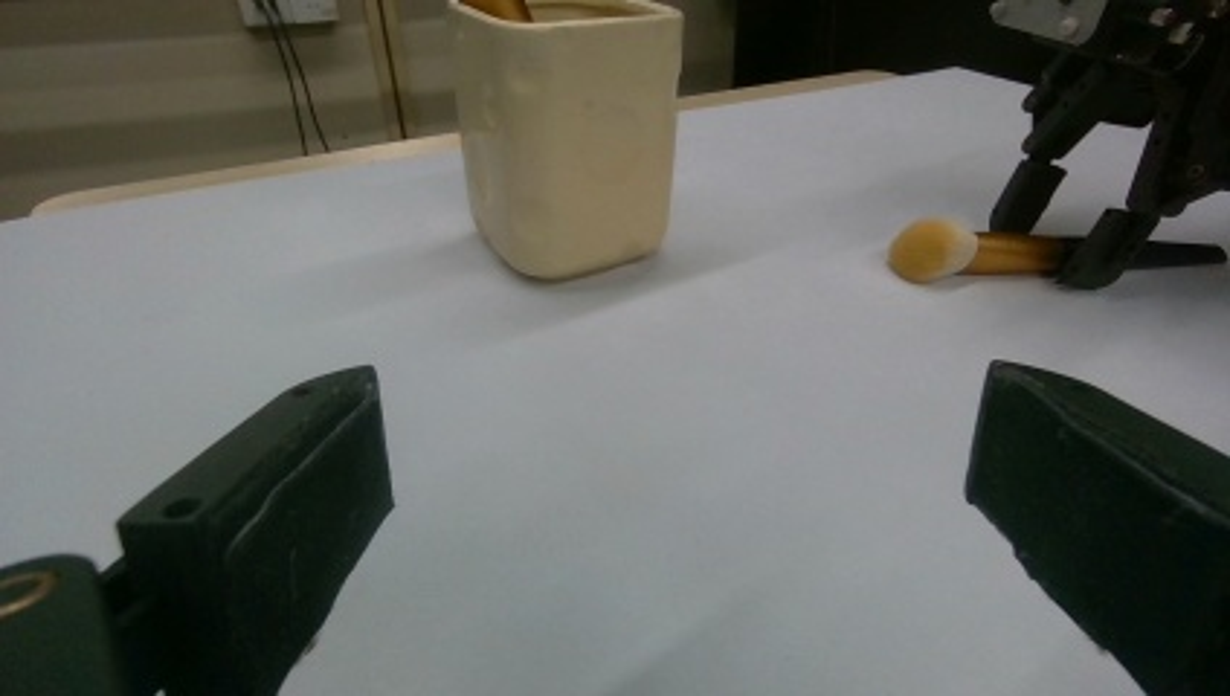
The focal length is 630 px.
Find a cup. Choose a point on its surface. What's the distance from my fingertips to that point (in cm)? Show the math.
Where the fingertips would meet: at (669, 389), depth ≈ 11.4 cm
Cup: at (570, 76), depth ≈ 23.4 cm
Forward = object depth - fingertip depth = 23.4 - 11.4 = 12.0 cm
Right of the fingertips ≈ -2.7 cm
Down from the fingertips ≈ -10.9 cm
Distance = √(forward² + right² + down²) = √(12.0² + (-2.7)² + (-10.9)²) = 16.4 cm
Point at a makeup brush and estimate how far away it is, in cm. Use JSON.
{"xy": [938, 250], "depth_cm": 28.7}
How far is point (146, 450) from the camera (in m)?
0.202
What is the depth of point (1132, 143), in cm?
46.8
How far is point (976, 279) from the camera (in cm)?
30.2
